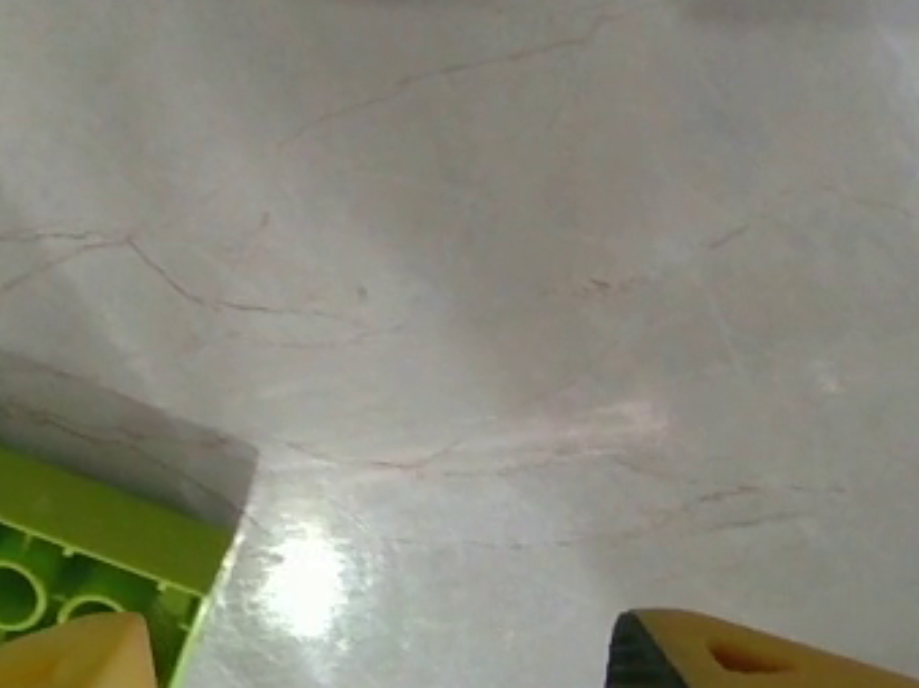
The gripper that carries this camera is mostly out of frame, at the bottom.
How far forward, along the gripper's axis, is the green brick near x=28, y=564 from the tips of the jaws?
0.066 metres
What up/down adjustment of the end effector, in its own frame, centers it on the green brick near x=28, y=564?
down: 0.048 metres
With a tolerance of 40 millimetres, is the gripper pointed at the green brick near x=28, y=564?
no
